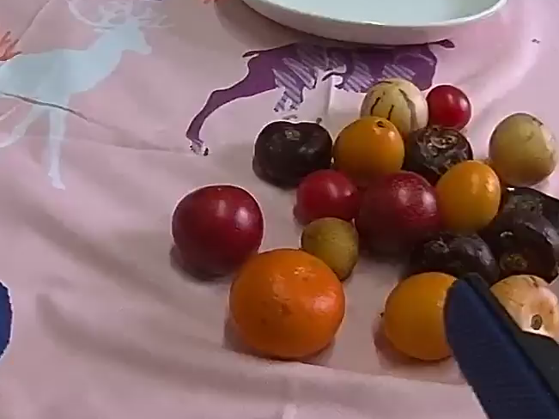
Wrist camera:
| the large orange seen at column 283, row 294 grasp width | 44 millimeters. |
| the large orange seen at column 283, row 294 z-depth | 188 millimeters. |
